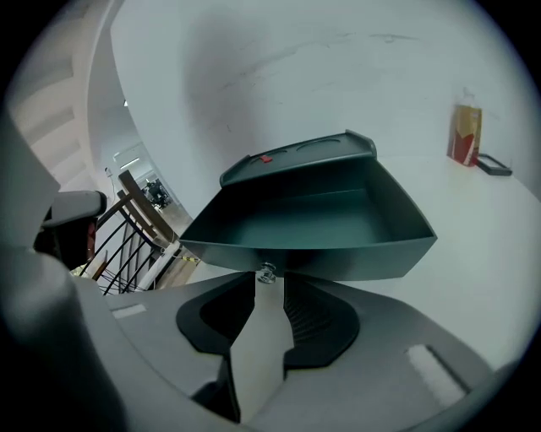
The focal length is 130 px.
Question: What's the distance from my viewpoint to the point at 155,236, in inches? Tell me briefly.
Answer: The z-distance from the camera to the point at 155,236 is 81.9 in.

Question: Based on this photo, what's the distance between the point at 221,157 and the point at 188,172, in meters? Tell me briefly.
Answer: Straight-line distance, the point at 221,157 to the point at 188,172: 0.213 m.

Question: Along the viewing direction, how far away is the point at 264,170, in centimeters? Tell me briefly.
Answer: From the lens, the point at 264,170 is about 19.7 cm away.

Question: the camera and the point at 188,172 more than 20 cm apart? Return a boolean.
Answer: true

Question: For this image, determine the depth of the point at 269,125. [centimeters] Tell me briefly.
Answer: The estimated depth of the point at 269,125 from the camera is 28.2 cm.

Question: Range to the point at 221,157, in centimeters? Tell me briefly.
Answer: In camera coordinates, the point at 221,157 has a depth of 38.5 cm.

